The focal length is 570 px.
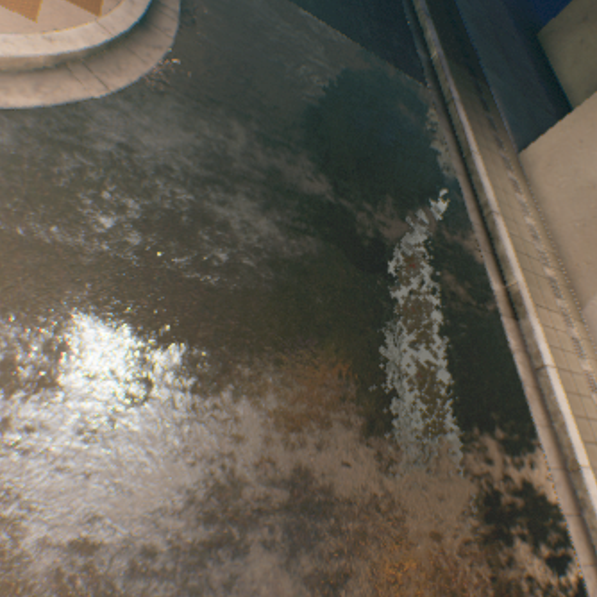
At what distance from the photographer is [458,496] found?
5718mm

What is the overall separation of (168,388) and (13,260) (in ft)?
4.75

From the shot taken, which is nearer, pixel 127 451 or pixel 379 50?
pixel 127 451

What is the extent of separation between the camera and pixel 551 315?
837cm

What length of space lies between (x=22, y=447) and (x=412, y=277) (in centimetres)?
472

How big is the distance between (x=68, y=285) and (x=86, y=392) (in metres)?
0.86

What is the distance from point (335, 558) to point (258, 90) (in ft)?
17.8

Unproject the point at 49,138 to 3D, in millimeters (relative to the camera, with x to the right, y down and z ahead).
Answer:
(-2077, -1370, 5089)

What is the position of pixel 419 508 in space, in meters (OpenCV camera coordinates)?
(1.16, 1.97, 5.35)

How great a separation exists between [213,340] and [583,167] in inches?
308

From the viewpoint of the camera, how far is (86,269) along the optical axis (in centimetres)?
468

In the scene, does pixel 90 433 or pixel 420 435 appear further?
pixel 420 435

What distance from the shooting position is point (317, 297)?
5979 mm

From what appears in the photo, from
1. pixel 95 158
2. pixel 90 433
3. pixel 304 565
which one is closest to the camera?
pixel 90 433

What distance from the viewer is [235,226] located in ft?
19.1

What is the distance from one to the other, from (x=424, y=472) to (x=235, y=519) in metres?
2.13

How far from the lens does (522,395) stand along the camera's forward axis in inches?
286

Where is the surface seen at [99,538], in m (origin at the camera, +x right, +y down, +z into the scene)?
(-1.22, 1.50, 3.81)

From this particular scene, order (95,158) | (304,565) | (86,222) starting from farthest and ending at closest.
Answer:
(95,158) → (86,222) → (304,565)

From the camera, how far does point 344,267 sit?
647 cm

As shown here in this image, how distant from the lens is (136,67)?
613 cm

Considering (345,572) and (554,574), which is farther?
(554,574)

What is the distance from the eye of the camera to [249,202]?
20.0ft
